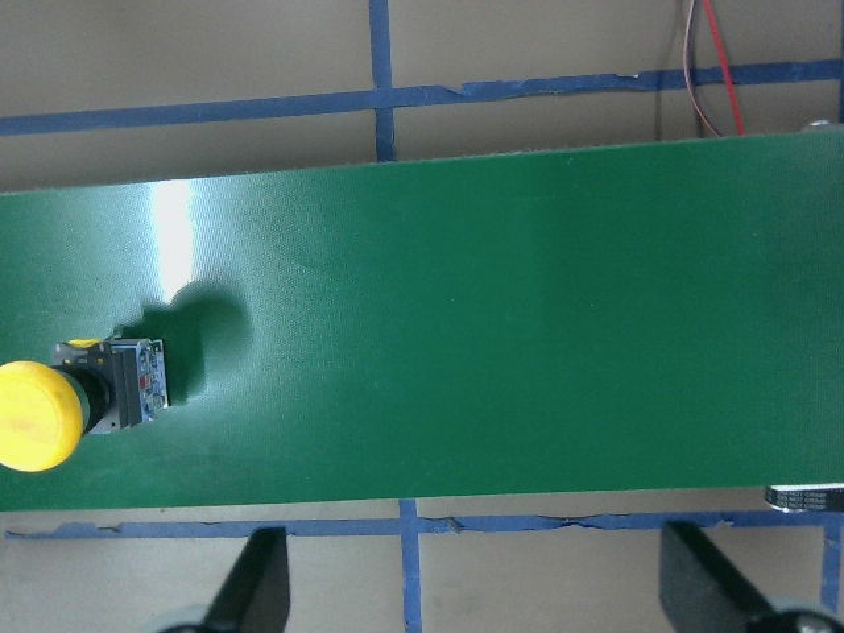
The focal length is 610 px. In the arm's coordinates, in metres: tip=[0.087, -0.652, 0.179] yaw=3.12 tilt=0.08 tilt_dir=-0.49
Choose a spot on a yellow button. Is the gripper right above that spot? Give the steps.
Yellow button: at (66, 402)
Spot straight below the gripper: (469, 426)
Error right in the picture ≈ -0.147 m
Error up in the picture ≈ 0.025 m
Picture right, in the arm's axes = (cos(yaw), sin(yaw)) = (cos(3.12), sin(3.12)) = (-1.000, 0.022)
Picture up, in the arm's axes = (-sin(yaw), cos(yaw)) = (-0.022, -1.000)
Move = error right × picture right + error up × picture up = -0.147 × (-1.000, 0.022) + 0.025 × (-0.022, -1.000) = (0.146, -0.028) m
Goal = tip + move = (0.087, -0.652) + (0.146, -0.028) = (0.233, -0.680) m
Length of the move = √(0.146² + (-0.028)²) = 0.149 m
Lined up (within 0.02 m)? 0.149 ≥ 0.02, so no
